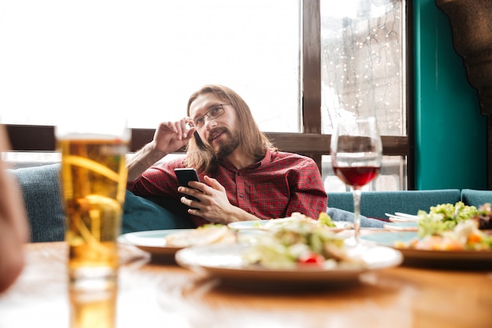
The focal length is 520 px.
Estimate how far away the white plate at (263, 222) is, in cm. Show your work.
Edge pixels: (227, 225), (353, 226)
Real span ~ 27.8 cm
Span in pixels = sqrt((353 - 227)**2 + (226 - 225)**2) = 126 px
Depth = focal length * real span / span in pixels = 520 * 27.8 / 126 = 114.7 cm
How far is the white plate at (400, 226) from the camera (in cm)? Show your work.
Edge pixels: (383, 226), (417, 226)
Real span ~ 7.9 cm
Span in pixels = 417 - 383 = 34 px
Depth = focal length * real span / span in pixels = 520 * 7.9 / 34 = 120.8 cm
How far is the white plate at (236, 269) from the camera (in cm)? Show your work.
Edge pixels: (174, 259), (402, 262)
Real span ~ 25.5 cm
Span in pixels = sqrt((402 - 174)**2 + (262 - 259)**2) = 228 px
Depth = focal length * real span / span in pixels = 520 * 25.5 / 228 = 58.2 cm
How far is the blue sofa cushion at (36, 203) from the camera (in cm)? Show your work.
Edge pixels: (34, 166), (41, 242)
Real span ~ 29.7 cm
Span in pixels = sqrt((41 - 34)**2 + (242 - 166)**2) = 76 px
Depth = focal length * real span / span in pixels = 520 * 29.7 / 76 = 203.2 cm
